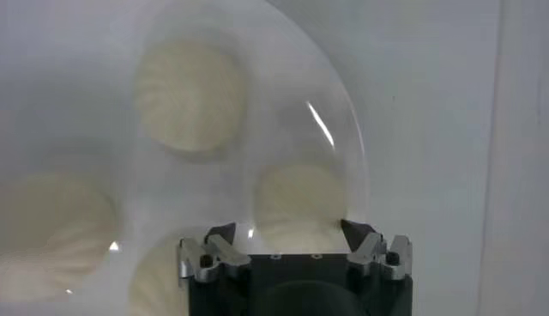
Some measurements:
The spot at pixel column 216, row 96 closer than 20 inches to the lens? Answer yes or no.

yes

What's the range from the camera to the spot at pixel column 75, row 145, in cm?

19.3

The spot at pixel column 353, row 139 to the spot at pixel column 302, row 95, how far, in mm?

62

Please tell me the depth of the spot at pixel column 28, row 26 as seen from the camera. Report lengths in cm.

16.9

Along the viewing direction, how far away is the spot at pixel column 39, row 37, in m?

0.173

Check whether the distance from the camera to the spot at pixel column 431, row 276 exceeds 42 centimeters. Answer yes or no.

no

